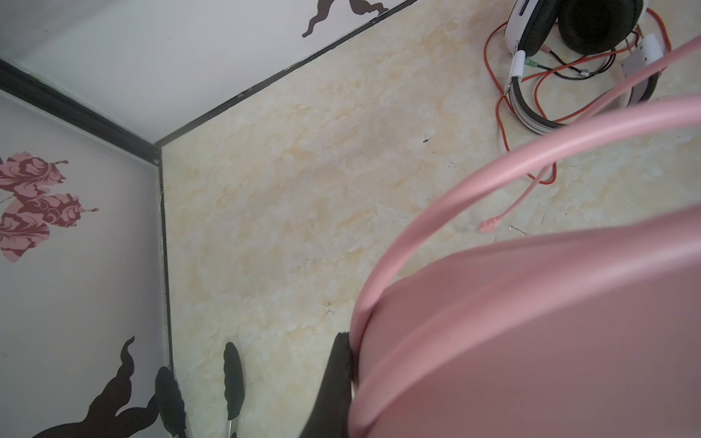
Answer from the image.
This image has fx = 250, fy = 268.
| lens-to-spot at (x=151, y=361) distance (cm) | 45.1 |
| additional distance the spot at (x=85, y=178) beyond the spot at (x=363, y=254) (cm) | 8.0 |
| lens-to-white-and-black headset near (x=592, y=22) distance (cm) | 35.1 |
